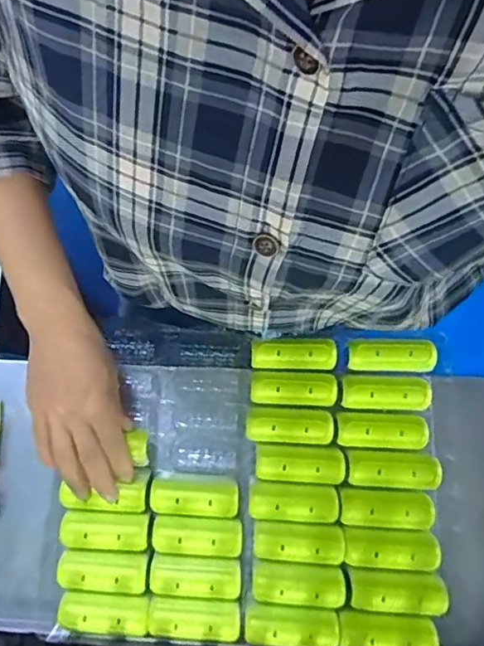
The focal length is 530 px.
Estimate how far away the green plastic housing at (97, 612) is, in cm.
44.3
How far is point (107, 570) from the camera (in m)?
0.44
